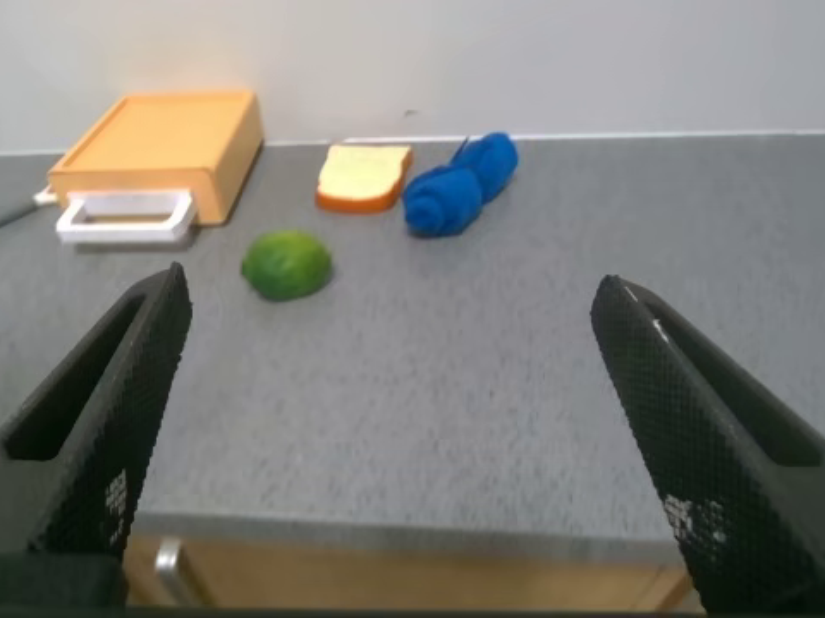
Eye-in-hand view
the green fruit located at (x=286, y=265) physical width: 3.2 in
